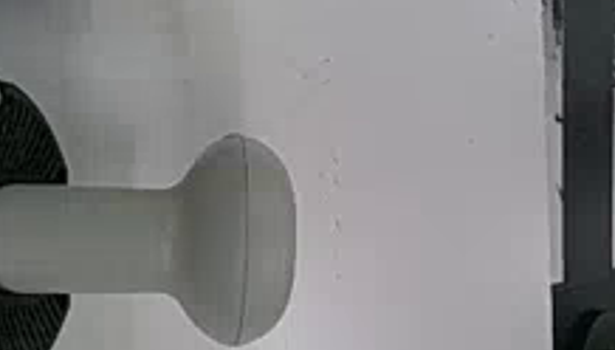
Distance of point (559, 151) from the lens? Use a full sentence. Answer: Point (559, 151) is at a depth of 1940 mm.
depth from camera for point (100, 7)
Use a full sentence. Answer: From the viewpoint of this photo, point (100, 7) is 258 mm away.
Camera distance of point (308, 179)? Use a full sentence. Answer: The camera sees point (308, 179) at a depth of 328 mm.
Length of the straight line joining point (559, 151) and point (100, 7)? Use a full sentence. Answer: In the real scene, point (559, 151) and point (100, 7) are separated by 1885 mm, point to point.
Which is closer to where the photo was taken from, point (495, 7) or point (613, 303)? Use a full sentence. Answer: Out of point (495, 7) and point (613, 303), closest to the camera is point (495, 7).
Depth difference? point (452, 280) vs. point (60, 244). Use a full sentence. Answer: The extra depth of point (452, 280) over point (60, 244) is 222 mm.
